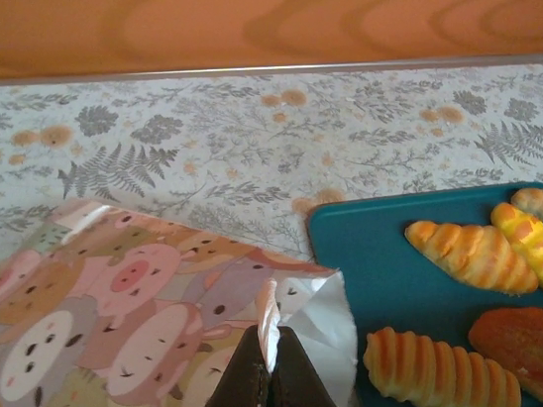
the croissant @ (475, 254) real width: 3 inches
